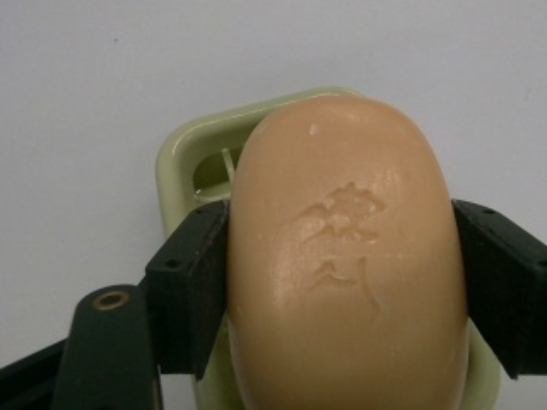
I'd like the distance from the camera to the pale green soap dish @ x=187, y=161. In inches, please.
5.5 inches
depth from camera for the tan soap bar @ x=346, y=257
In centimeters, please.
7.4 centimeters
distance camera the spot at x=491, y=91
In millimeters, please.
175 millimeters
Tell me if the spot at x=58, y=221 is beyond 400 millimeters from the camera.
no
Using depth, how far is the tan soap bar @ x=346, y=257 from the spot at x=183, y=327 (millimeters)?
34 millimeters
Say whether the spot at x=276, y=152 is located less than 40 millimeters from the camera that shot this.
no
